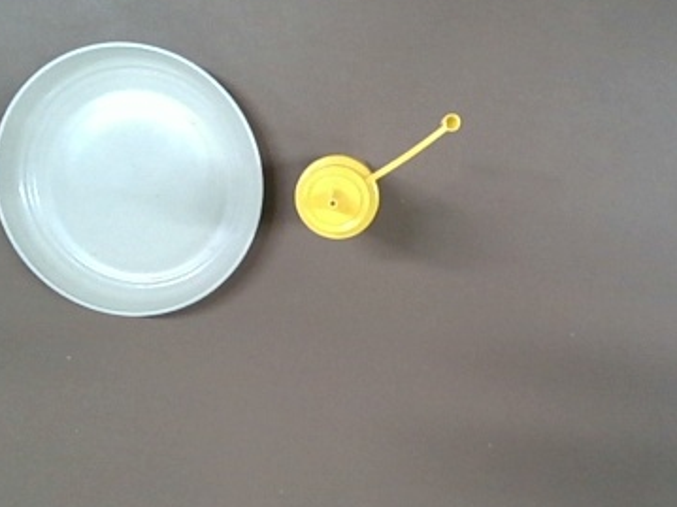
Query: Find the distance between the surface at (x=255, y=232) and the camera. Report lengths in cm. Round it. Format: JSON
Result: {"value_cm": 54}
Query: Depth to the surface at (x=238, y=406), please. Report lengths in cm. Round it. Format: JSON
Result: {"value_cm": 59}
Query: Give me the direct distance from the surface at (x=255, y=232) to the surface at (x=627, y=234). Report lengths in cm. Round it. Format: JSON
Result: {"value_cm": 28}
